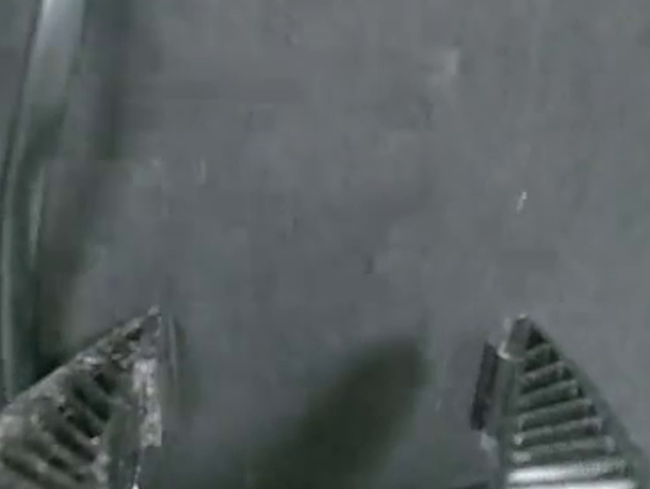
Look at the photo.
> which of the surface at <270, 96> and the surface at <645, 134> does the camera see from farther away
The surface at <645, 134>
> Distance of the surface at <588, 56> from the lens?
~0.144m
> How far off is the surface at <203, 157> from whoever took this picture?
~0.119m
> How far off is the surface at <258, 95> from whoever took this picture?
~0.120m
